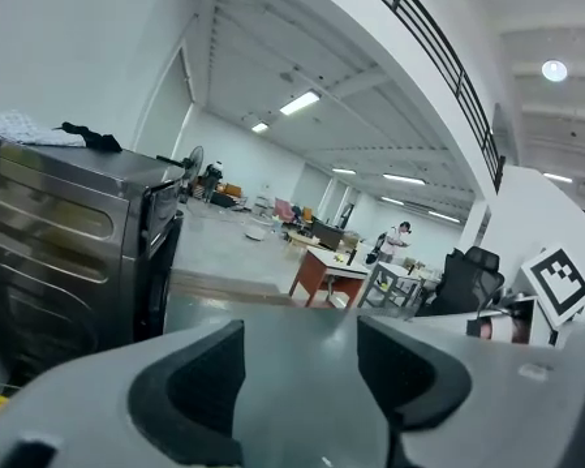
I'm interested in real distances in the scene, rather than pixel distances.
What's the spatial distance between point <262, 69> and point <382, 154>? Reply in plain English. A string stretched from point <262, 69> to point <382, 154> would measure 2.93 meters.
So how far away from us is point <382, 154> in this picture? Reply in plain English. Point <382, 154> is at a depth of 3.87 meters.
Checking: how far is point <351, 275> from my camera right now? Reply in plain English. The camera is separated from point <351, 275> by 1.90 meters.
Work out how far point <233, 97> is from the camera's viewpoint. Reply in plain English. From the viewpoint of this photo, point <233, 97> is 4.03 meters away.
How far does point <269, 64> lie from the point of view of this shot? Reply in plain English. The range from the camera to point <269, 64> is 2.37 meters.
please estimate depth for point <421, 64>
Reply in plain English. From where the picture was taken, point <421, 64> is about 1.38 meters away.
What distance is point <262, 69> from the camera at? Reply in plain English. Looking through the camera, point <262, 69> is about 2.56 meters away.
